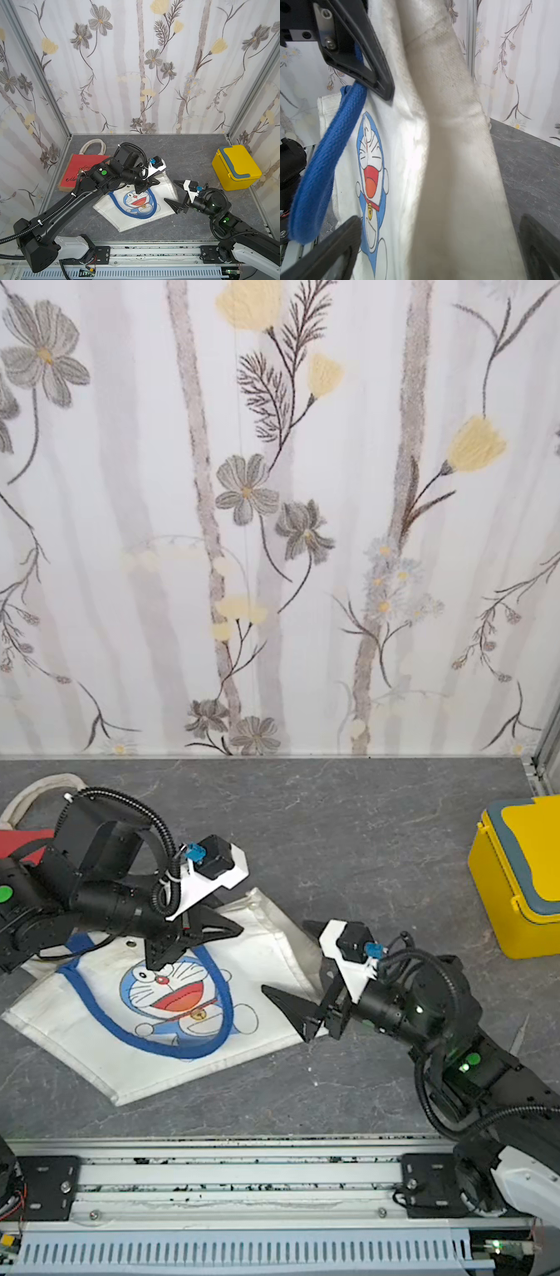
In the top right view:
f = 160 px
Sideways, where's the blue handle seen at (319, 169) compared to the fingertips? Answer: 0.084 metres left
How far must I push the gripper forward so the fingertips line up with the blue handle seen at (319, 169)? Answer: 0.025 metres
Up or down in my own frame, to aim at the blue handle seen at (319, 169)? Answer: up
